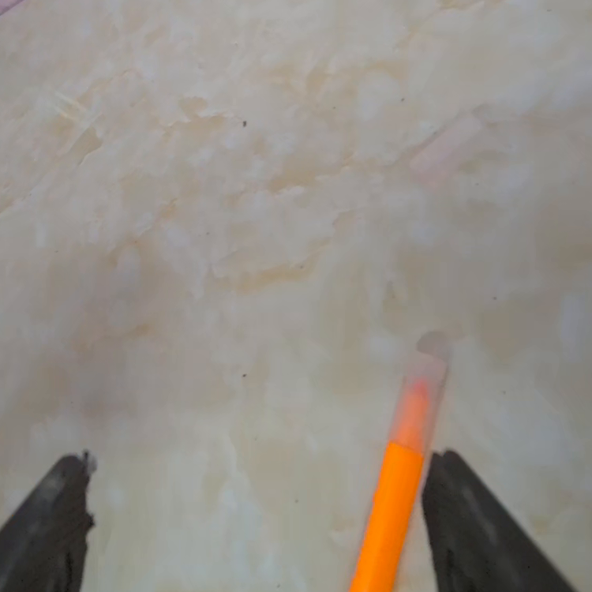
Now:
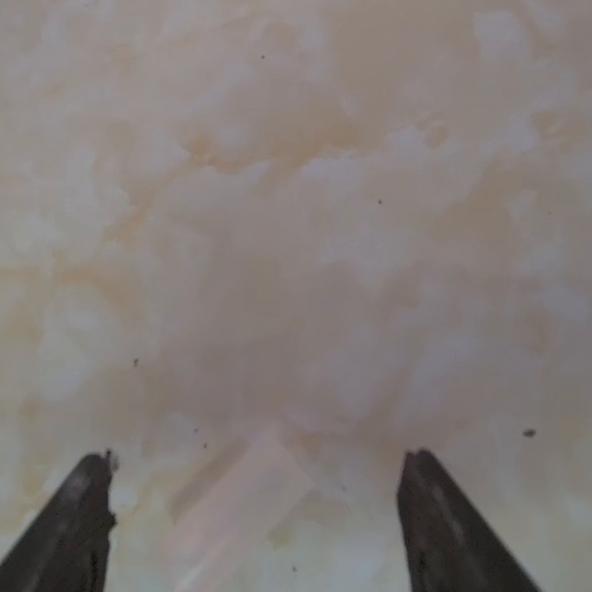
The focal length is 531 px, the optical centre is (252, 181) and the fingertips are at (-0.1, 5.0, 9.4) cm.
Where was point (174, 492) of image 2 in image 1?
[416, 153]
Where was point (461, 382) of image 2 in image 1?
[587, 91]
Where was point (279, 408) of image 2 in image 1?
[477, 113]
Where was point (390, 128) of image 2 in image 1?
out of view
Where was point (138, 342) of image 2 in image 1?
[404, 91]
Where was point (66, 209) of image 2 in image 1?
[375, 38]
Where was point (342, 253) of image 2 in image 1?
[523, 38]
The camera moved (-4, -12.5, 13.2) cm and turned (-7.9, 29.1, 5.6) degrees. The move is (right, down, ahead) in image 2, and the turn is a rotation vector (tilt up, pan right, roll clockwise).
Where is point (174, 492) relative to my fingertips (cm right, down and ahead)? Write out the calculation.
Same point in image 1: (416, 153)
Lens distortion: small
With the camera's turn undone = (416, 153) rotated by (7.9, -29.1, -5.6) degrees = (133, 76)
Parallax in y = 76 - 492 = -416 px
Pixels from centre = 76 - 181 = -105 px
Depth = (focal length × move down - pixels from centre × move ahead) / parallax = (531 × (-12.5) - (-105) × 13.2) / (-416) = (-6637.5 - (-1386)) / (-416) = -5251.5 / (-416) = 12.6 cm
Right of the camera ≈ -1.8 cm
Down from the camera ≈ 6.9 cm
Offset = (right, down, depth) - fingertips = (-1.8, 6.9, 12.6) - (-0.1, 5.0, 9.4) = (-1.7, 1.9, 3.2) cm
Is that point where the fingertips would close? no
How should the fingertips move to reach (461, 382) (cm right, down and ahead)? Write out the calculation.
Same point in image 1: (587, 91)
Lens distortion: small
With the camera's turn undone = (587, 91) rotated by (7.9, -29.1, -5.6) degrees = (274, 16)
Parallax in y = 16 - 382 = -366 px
Pixels from centre = 16 - 181 = -165 px
Depth = (focal length × move down - pixels from centre × move ahead) / parallax = (531 × (-12.5) - (-165) × 13.2) / (-366) = (-6637.5 - (-2178)) / (-366) = -4459.5 / (-366) = 12.2 cm
Right of the camera ≈ 4.8 cm
Down from the camera ≈ 4.3 cm
Offset = (right, down, depth) - fingertips = (4.8, 4.3, 12.2) - (-0.1, 5.0, 9.4) = (4.9, -0.7, 2.8) cm
Is that point where the fingertips would close? no
